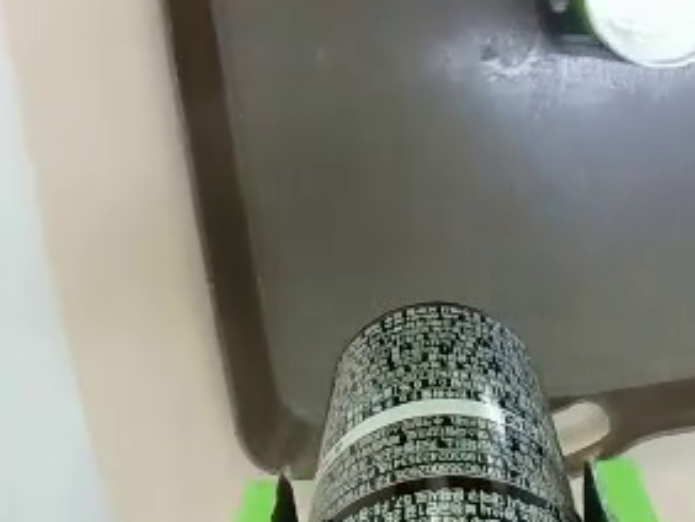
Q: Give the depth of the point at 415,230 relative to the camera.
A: 0.428m
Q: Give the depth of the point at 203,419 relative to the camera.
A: 0.465m
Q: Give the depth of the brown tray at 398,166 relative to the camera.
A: 0.421m
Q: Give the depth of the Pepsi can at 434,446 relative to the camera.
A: 0.131m
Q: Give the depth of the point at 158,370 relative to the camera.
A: 0.459m
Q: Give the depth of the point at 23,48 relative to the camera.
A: 0.419m
